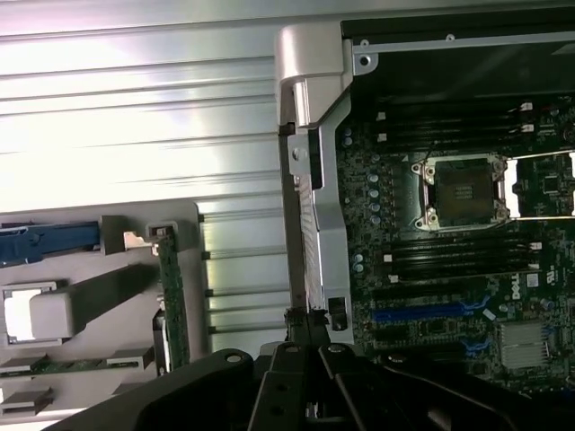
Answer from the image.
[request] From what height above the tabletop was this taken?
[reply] 14.5 inches.
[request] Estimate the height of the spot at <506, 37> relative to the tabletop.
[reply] 6.4 inches.
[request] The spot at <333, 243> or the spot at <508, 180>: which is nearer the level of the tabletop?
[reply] The spot at <508, 180>.
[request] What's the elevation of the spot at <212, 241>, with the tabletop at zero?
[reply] 0.0 inches.
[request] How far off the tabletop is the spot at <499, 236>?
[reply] 0.6 inches.
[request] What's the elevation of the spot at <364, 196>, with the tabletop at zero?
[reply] 0.6 inches.
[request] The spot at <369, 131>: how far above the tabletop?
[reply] 0.8 inches.
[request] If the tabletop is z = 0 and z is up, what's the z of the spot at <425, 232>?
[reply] 0.6 inches.
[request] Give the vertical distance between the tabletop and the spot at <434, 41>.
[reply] 6.5 inches.
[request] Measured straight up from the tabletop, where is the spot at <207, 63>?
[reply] 0.0 inches.
